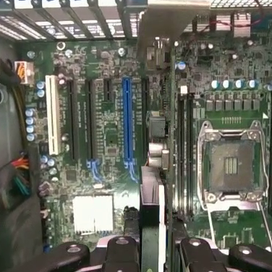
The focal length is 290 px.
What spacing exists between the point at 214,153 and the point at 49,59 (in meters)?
0.21

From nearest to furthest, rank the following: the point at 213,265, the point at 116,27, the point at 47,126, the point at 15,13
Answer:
1. the point at 213,265
2. the point at 15,13
3. the point at 116,27
4. the point at 47,126

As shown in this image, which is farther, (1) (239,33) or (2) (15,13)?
(1) (239,33)

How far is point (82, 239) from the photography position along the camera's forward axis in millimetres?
337

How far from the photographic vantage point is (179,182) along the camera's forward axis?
32.6 centimetres

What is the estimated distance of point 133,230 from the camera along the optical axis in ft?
0.41

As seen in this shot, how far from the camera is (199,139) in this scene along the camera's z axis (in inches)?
12.57

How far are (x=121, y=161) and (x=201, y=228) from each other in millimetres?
121

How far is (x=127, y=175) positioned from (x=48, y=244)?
0.418 feet

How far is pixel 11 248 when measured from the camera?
0.25 m

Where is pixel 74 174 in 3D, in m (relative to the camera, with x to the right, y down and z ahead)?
(-0.071, 0.044, 0.329)

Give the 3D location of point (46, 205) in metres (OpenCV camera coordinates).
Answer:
(-0.105, 0.082, 0.335)

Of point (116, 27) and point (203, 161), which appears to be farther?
point (203, 161)

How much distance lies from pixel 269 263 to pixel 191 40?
26.1cm

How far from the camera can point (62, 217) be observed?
33.6cm

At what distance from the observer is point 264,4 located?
26.3cm

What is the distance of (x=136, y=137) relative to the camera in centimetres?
32.1

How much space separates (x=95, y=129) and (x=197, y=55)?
0.459 feet

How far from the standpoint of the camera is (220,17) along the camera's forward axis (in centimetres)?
27.8

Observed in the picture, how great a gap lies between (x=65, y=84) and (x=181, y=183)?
0.17m

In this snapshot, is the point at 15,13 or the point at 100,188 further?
the point at 100,188

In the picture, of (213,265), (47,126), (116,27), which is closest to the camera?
(213,265)

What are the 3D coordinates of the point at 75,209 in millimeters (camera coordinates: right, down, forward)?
(-69, 85, 330)
